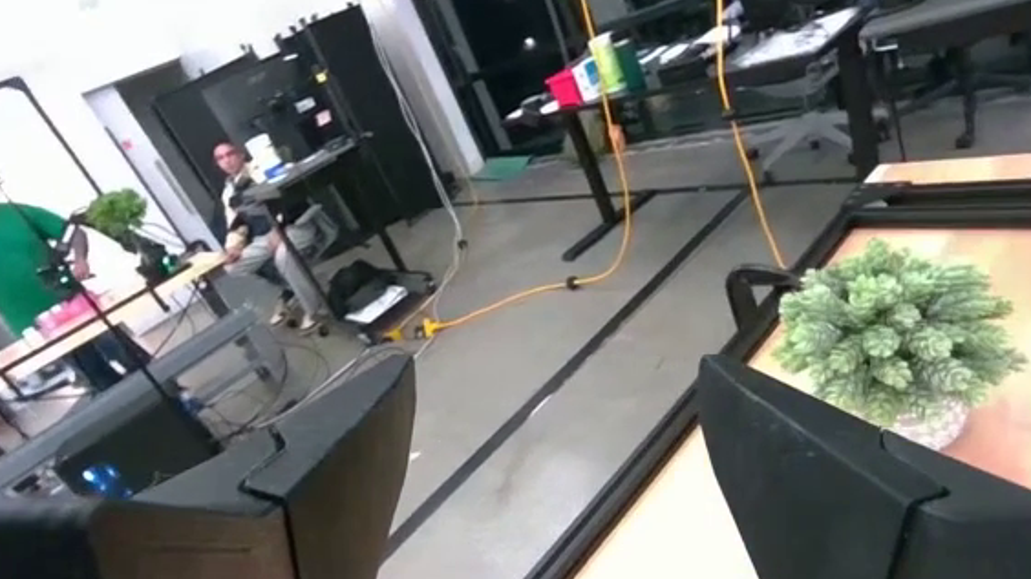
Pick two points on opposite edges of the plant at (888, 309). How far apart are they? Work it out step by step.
True size ≈ 12.7 cm
Edges: (872, 244), (913, 412)
Apparent size = √((913 − 872)² + (412 − 244)²) = 173 px
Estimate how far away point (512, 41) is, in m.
4.96
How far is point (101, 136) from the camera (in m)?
4.08
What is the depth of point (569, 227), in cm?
399.9
